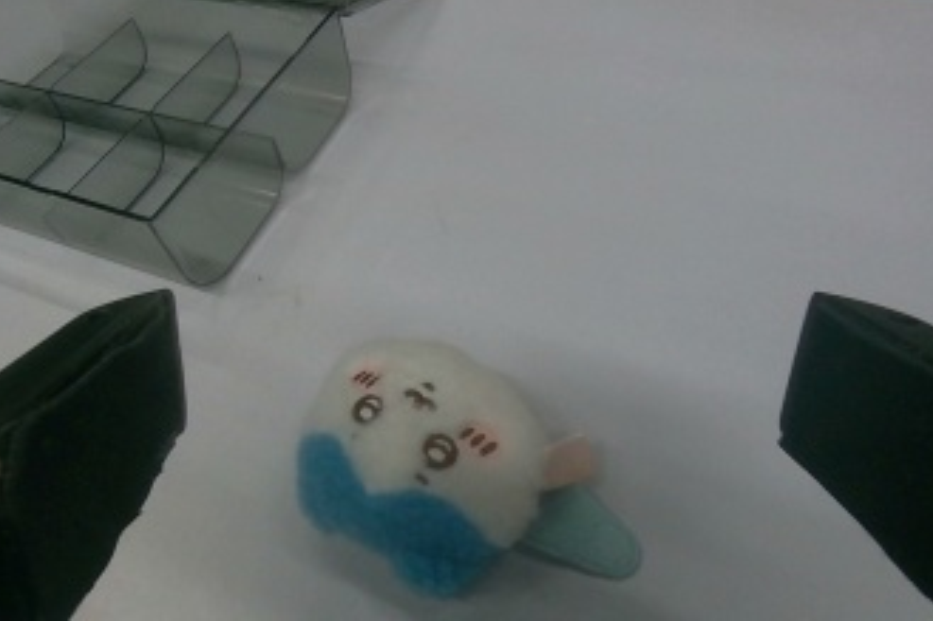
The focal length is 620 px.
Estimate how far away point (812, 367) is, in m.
0.083
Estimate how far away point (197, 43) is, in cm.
29.4
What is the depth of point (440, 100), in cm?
27.6
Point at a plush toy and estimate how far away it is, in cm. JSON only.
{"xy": [438, 477], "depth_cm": 14.1}
